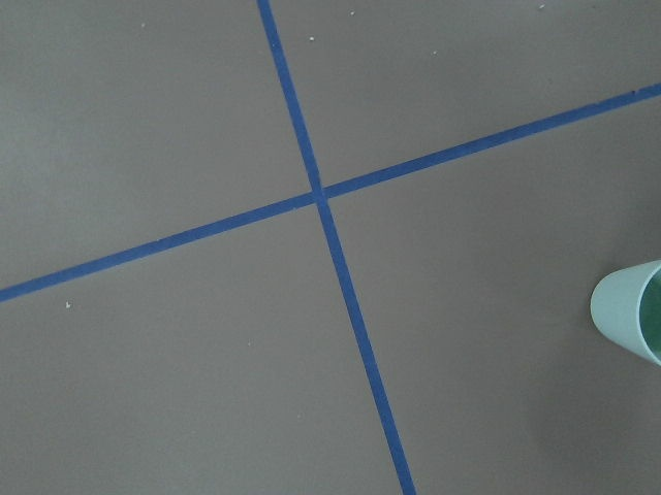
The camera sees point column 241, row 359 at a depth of 382 mm.
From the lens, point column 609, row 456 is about 366 mm away.
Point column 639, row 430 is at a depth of 366 mm.
